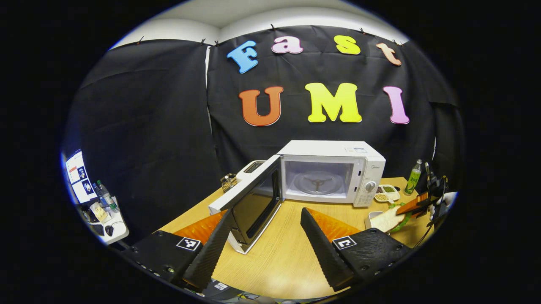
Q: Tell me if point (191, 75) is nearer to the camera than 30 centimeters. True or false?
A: false
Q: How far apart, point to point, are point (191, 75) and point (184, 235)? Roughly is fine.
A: Close to 109 centimeters.
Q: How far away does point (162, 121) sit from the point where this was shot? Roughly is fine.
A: Estimated at 65 centimeters.
